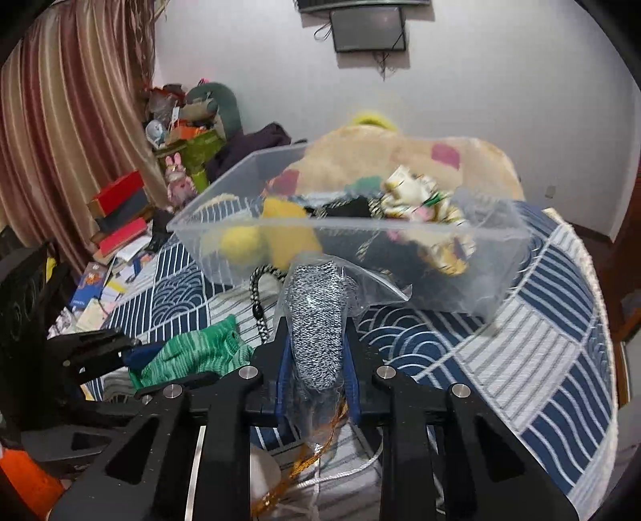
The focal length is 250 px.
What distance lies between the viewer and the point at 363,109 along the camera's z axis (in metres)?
1.230

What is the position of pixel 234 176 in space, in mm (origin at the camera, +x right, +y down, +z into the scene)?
(-88, -101, 255)

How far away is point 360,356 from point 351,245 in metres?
0.064

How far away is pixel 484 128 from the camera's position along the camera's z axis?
99.8 cm

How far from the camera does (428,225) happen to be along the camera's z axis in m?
0.108

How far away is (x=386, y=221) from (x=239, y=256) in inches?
4.32

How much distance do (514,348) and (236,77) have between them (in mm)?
1905

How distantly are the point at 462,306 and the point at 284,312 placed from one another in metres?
0.112

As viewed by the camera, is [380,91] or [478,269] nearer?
[478,269]

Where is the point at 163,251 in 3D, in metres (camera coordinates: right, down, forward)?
(-0.218, -0.021, 0.313)

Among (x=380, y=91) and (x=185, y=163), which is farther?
(x=185, y=163)

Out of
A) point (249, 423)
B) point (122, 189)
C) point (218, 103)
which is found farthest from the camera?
point (218, 103)

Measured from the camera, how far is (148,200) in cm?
96.9

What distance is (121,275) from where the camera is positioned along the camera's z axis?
64.2 cm

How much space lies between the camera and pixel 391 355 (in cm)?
13.9

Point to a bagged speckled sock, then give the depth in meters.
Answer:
(318, 320), 0.105 meters

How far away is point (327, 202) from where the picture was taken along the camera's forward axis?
28.8 centimetres

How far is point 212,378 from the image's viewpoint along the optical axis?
12.8cm
